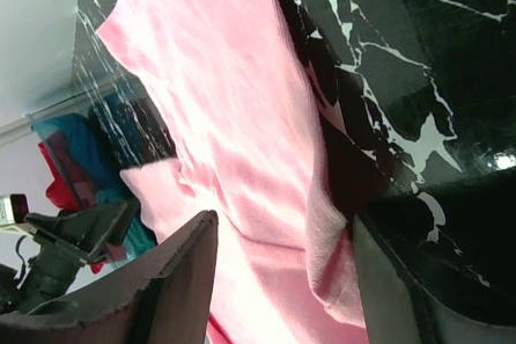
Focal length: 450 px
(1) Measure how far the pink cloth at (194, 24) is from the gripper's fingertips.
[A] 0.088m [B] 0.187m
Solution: A
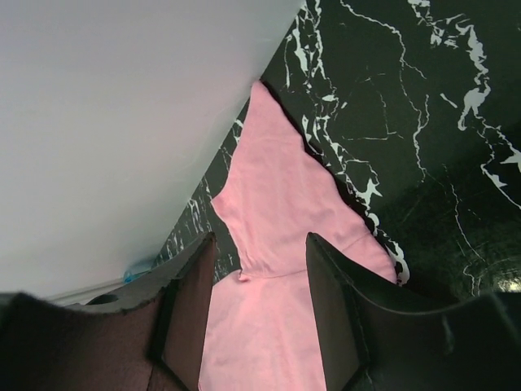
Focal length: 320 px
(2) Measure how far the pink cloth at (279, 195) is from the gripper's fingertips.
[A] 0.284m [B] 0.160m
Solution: B
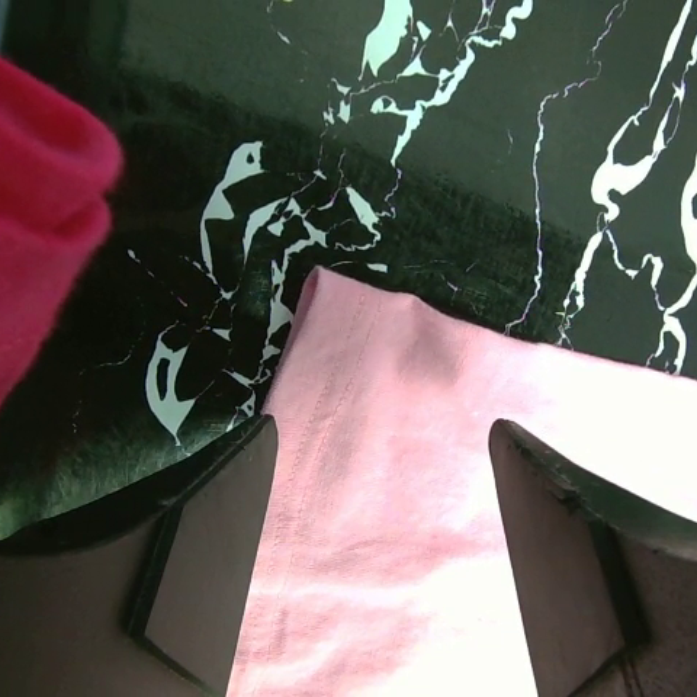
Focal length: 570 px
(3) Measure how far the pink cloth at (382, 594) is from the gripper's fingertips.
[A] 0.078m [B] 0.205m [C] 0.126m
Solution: A
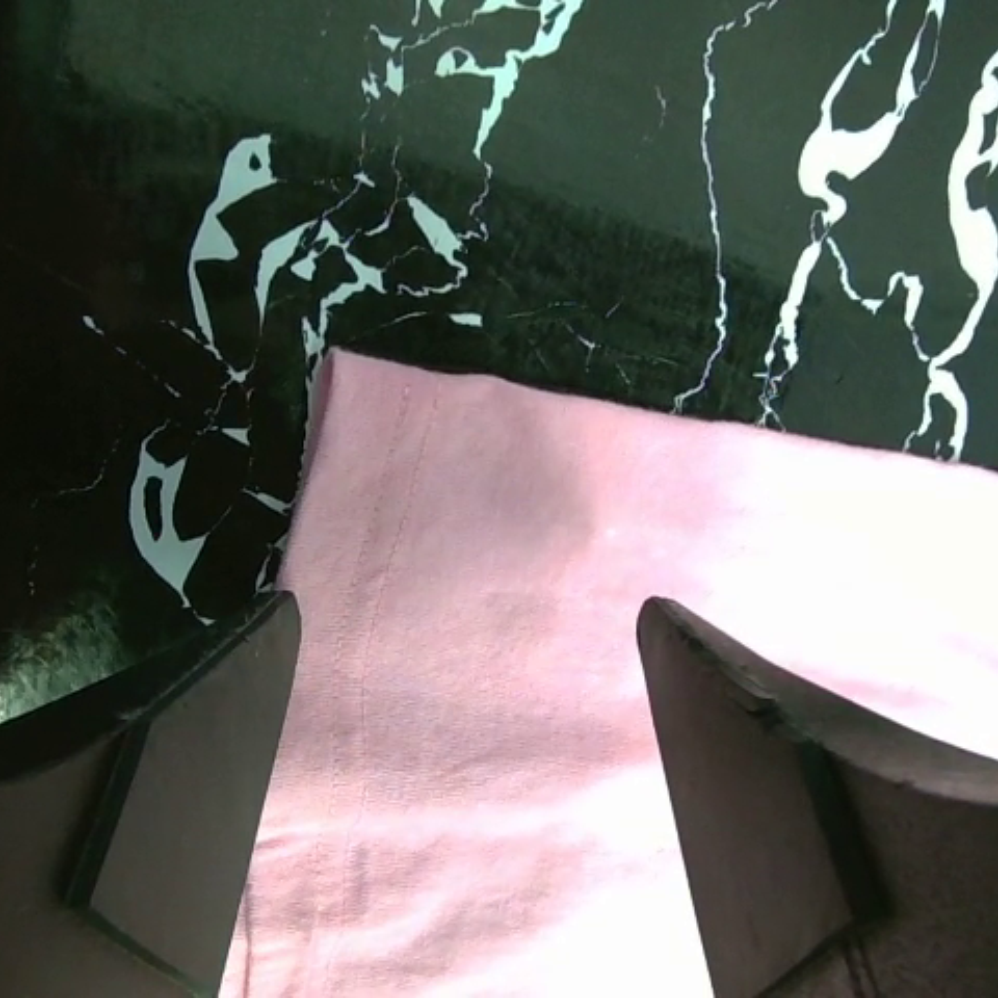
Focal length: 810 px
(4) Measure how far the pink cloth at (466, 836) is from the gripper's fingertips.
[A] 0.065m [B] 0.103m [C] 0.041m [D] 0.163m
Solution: A
